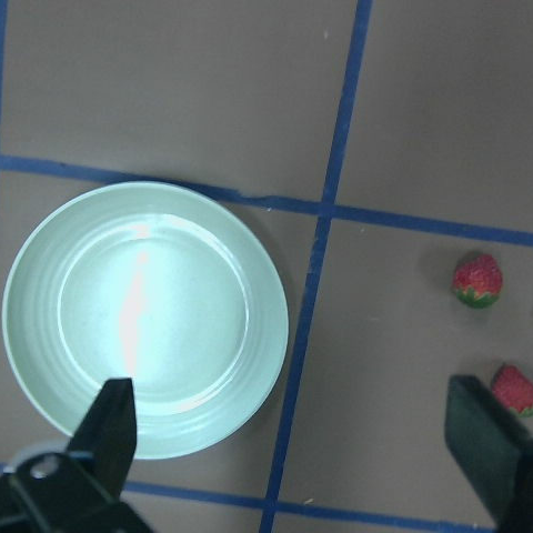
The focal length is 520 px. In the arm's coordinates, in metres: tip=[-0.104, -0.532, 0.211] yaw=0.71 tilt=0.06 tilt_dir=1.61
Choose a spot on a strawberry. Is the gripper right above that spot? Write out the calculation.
Strawberry: at (511, 388)
Spot straight below the gripper: (265, 274)
Gap right in the picture ~ 0.177 m
Gap up in the picture ~ -0.087 m
Picture right, in the arm's axes = (cos(yaw), sin(yaw)) = (cos(0.71), sin(0.71)) = (0.758, 0.652)
Picture up, in the arm's axes = (-sin(yaw), cos(yaw)) = (-0.652, 0.758)
Move = gap right * picture right + gap up * picture up = 0.177 * (0.758, 0.652) + (-0.087) * (-0.652, 0.758) = (0.191, 0.049) m
Goal = tip + move = (-0.104, -0.532) + (0.191, 0.049) = (0.087, -0.483) m
Length of the move = sqrt(0.191**2 + 0.049**2) = 0.197 m
Lined up (within 0.02 m)? 0.197 >= 0.02, so no
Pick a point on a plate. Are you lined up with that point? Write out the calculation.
Plate: at (140, 282)
Spot straight below the gripper: (265, 274)
Gap right in the picture ~ -0.089 m
Gap up in the picture ~ -0.007 m
Picture right, in the arm's axes = (cos(yaw), sin(yaw)) = (cos(0.71), sin(0.71)) = (0.758, 0.652)
Picture up, in the arm's axes = (-sin(yaw), cos(yaw)) = (-0.652, 0.758)
Move = gap right * picture right + gap up * picture up = -0.089 * (0.758, 0.652) + (-0.007) * (-0.652, 0.758) = (-0.063, -0.063) m
Goal = tip + move = (-0.104, -0.532) + (-0.063, -0.063) = (-0.167, -0.595) m
Length of the move = sqrt((-0.063)**2 + (-0.063)**2) = 0.089 m
Lined up (within 0.02 m)? 0.089 >= 0.02, so no
